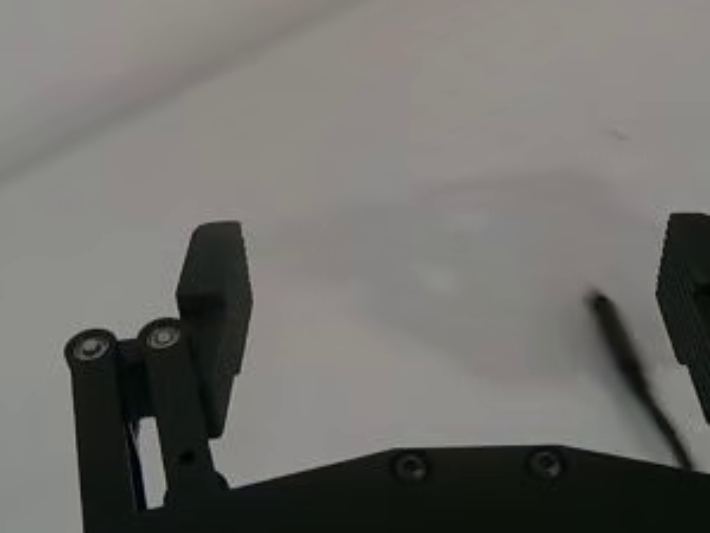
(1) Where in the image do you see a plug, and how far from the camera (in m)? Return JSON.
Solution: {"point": [618, 330], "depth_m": 0.323}
